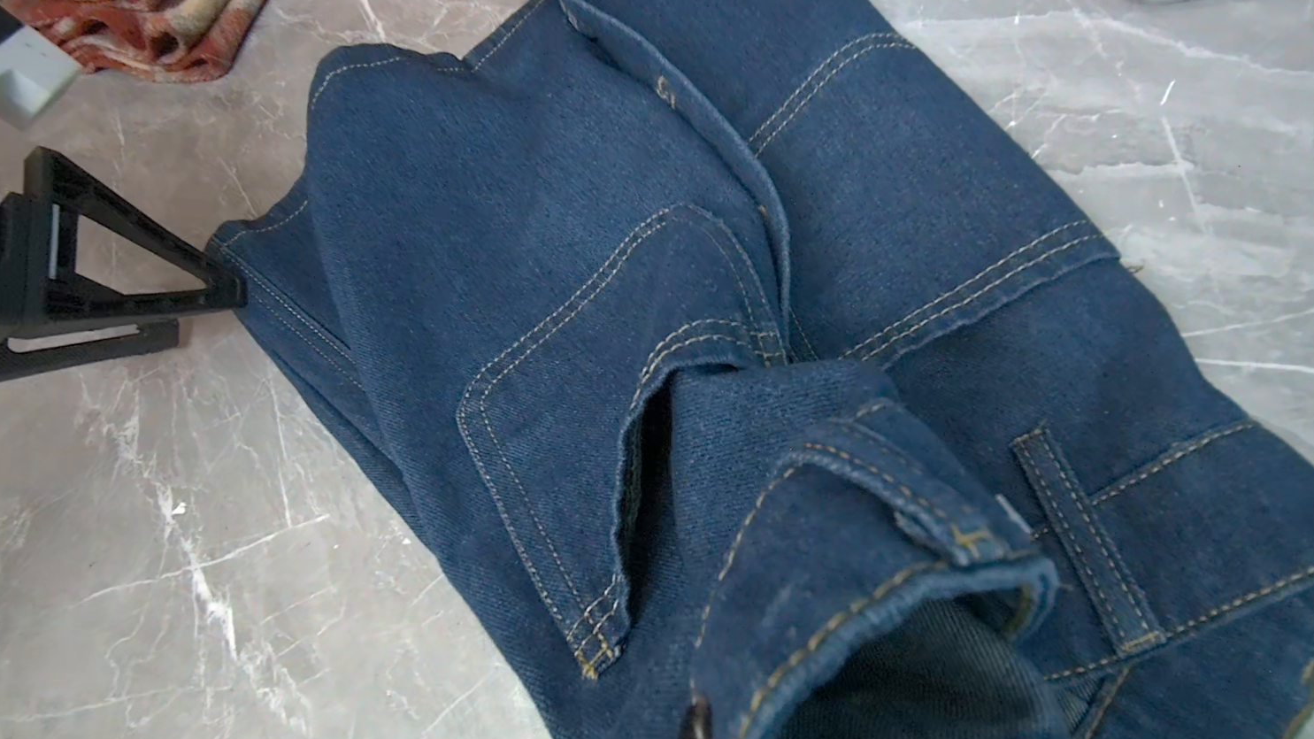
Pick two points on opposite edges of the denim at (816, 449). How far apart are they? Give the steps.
Actual span ≈ 25.4 cm
Endpoints: (542, 714), (1073, 203)
Apparent span = √((1073 - 542)² + (714 - 203)²) = 737 px
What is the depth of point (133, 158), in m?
0.417
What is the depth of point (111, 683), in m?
0.264
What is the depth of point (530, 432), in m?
0.235
